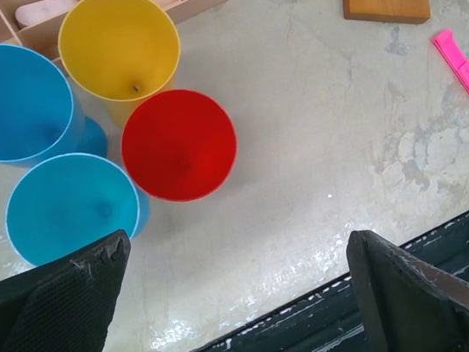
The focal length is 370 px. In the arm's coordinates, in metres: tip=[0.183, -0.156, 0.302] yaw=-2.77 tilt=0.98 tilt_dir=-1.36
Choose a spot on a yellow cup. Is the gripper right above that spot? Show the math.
Yellow cup: pixel (118, 34)
Going straight down, the gripper lands at: (201, 227)
Offset right in the image ≈ -0.081 m
Offset up in the image ≈ 0.164 m
Image right, in the arm's axes = (cos(yaw), sin(yaw)) = (cos(-2.77), sin(-2.77)) = (-0.932, -0.363)
Image up, in the arm's axes = (-sin(yaw), cos(yaw)) = (0.363, -0.932)
Move = offset right × image right + offset up × image up = -0.081 × (-0.932, -0.363) + 0.164 × (0.363, -0.932) = (0.135, -0.123) m
Goal = tip + move = (0.183, -0.156) + (0.135, -0.123) = (0.318, -0.279) m
Length of the move = √(0.135² + (-0.123)²) = 0.183 m
Lined up (within 0.02 m)? 0.183 ≥ 0.02, so no
